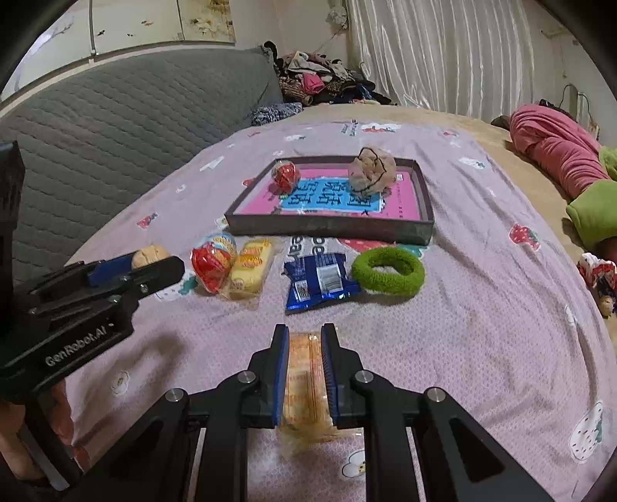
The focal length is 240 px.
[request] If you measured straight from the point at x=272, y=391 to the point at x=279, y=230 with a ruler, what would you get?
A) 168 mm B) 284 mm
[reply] B
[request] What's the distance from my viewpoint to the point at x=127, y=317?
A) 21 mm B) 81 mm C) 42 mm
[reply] B
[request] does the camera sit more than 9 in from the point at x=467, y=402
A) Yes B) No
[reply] B
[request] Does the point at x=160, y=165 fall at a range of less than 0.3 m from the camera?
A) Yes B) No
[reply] B
